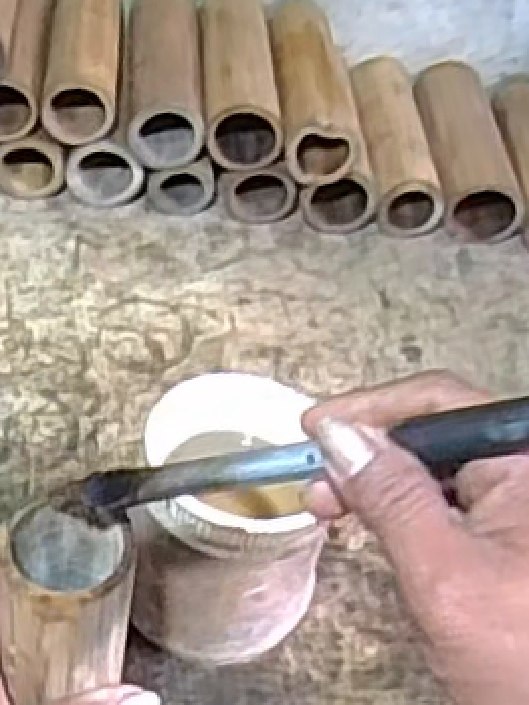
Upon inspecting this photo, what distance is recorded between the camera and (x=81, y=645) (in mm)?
455

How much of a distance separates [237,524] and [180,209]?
0.387 metres

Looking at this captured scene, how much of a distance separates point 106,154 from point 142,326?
150 millimetres

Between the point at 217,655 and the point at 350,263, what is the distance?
36.1cm

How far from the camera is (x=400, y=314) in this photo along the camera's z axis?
2.757 ft

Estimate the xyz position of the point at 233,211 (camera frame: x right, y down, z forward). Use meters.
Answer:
(-0.024, -0.108, 0.886)

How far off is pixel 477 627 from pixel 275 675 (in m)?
0.306

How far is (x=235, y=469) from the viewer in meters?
0.407

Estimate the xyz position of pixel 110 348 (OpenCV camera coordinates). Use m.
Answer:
(-0.102, -0.003, 0.766)

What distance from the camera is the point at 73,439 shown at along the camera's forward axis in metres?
0.708

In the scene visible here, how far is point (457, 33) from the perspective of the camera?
3.231ft

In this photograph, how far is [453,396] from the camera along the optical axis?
36.8 centimetres

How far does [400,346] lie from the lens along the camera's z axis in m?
0.813

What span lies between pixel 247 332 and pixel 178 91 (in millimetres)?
178

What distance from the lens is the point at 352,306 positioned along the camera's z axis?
84.0cm

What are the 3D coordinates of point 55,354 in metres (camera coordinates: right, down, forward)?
(-0.136, 0.001, 0.754)

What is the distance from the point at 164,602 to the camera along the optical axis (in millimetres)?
596
